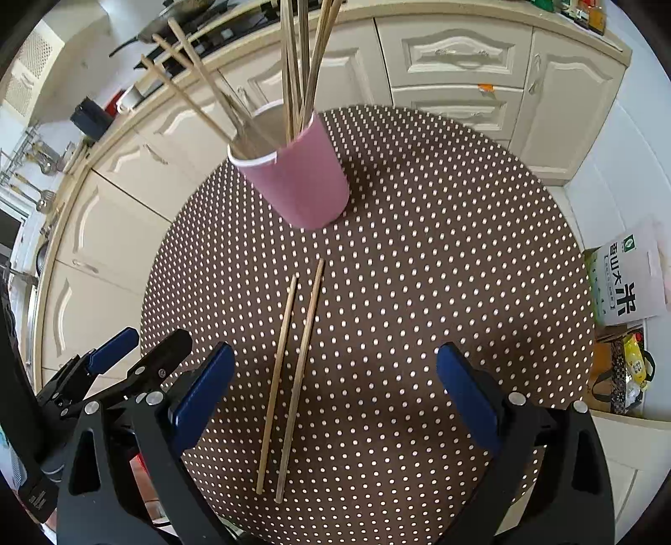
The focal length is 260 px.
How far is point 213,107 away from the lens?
1.918 ft

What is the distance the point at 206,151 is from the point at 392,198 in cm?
81.2

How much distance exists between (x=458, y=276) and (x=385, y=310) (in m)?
0.071

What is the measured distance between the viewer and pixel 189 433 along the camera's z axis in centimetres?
6.7

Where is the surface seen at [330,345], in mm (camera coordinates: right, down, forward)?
(-4, 63, 221)

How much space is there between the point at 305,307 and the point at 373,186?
0.141 metres

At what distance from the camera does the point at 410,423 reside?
0.588ft

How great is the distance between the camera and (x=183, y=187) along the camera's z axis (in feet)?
3.084

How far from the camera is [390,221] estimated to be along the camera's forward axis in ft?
0.789

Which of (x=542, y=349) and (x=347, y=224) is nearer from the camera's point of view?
(x=542, y=349)

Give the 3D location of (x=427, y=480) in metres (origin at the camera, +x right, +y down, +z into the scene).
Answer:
(0.078, 0.175, 0.156)

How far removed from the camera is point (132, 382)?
8.9 centimetres

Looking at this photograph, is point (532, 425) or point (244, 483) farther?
point (244, 483)

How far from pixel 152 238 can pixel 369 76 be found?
1.232 meters

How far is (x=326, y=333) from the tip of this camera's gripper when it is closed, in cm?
9.8

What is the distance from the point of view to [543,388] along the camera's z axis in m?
0.151

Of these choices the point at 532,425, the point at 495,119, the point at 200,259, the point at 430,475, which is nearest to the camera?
the point at 532,425

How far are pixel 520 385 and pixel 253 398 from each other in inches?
9.66

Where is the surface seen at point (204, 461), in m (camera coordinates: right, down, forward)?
(-0.151, 0.218, 0.212)

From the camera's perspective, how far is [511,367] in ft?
0.551

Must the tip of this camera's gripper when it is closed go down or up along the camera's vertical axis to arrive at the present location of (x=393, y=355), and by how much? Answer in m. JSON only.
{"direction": "down", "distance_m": 0.032}

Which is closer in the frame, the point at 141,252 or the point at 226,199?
the point at 226,199

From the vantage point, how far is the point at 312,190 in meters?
0.211

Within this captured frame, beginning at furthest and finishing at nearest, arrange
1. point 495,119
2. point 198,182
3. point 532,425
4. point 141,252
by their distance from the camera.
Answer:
point 141,252 > point 198,182 > point 495,119 > point 532,425

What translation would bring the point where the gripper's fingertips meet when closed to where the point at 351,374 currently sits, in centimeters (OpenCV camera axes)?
(1.3, 4.9, 7.8)

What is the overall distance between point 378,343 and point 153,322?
308 mm

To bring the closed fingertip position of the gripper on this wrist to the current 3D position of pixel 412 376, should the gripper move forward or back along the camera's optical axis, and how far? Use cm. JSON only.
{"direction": "forward", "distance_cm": 6.4}
